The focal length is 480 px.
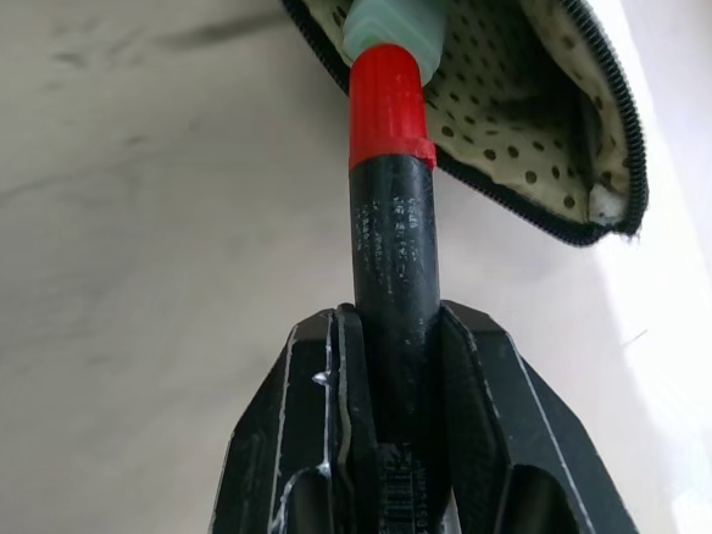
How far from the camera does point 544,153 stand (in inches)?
5.57

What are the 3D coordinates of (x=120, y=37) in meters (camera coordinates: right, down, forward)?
(-0.074, -0.073, 0.148)

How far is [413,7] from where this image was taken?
4.14 inches

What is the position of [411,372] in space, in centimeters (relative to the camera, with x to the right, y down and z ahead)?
(0.9, 1.8, 8.1)

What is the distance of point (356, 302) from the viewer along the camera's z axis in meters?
0.090

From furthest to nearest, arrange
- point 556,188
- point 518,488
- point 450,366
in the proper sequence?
1. point 556,188
2. point 450,366
3. point 518,488

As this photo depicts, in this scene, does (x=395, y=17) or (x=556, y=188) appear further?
(x=556, y=188)

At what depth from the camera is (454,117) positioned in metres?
0.140

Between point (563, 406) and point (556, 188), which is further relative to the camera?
point (556, 188)

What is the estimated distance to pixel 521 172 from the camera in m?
0.138

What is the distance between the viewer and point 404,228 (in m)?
0.088

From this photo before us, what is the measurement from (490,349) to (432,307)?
0.053 ft

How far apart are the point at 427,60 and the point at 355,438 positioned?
0.271ft

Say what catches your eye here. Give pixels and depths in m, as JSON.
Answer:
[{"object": "highlighter", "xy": [396, 11], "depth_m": 0.103}, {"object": "red marker", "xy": [389, 221], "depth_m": 0.088}]

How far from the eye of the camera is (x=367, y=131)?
94 mm

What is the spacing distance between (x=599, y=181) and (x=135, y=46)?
147 mm

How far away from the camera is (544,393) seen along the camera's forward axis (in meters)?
0.066
